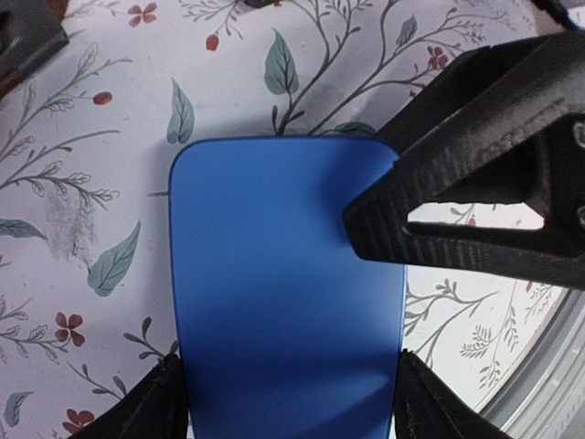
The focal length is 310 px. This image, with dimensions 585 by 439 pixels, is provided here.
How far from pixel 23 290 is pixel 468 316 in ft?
0.674

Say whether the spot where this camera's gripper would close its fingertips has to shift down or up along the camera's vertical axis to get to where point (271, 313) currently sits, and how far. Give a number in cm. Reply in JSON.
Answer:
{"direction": "up", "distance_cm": 2.3}

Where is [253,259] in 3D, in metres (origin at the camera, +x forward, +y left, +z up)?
(0.087, 0.010, -0.012)

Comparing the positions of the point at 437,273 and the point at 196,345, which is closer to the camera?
the point at 196,345

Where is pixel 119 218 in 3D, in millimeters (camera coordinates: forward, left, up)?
(102, 62, -1)

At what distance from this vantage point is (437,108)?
0.336ft

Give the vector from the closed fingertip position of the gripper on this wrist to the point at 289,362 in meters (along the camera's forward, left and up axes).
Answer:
(-0.006, 0.000, 0.007)

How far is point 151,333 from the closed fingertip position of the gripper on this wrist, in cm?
5.3

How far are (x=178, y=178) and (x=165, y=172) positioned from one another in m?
0.025

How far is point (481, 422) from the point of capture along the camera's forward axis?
5.2 centimetres

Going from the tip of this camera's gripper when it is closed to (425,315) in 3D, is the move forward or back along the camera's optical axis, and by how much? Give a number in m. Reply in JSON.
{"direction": "forward", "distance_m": 0.037}

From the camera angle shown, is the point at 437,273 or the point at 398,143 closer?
the point at 398,143

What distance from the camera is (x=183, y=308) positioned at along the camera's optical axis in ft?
0.286

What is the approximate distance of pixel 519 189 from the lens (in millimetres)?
109

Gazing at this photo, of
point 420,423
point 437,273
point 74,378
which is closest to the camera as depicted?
point 420,423

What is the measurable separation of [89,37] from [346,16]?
0.118m

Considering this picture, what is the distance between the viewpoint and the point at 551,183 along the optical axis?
64mm

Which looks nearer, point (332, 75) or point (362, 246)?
point (362, 246)

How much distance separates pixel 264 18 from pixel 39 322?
15.8 cm

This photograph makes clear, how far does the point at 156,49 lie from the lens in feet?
0.349

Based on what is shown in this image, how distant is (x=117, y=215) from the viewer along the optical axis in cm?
10.2

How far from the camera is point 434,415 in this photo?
6.1 centimetres

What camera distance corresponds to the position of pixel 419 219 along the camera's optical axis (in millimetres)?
131

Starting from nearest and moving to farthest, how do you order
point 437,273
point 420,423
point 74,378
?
point 420,423, point 74,378, point 437,273

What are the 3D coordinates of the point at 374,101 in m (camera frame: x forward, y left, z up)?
(0.128, -0.037, 0.050)

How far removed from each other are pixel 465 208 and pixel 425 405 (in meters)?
0.103
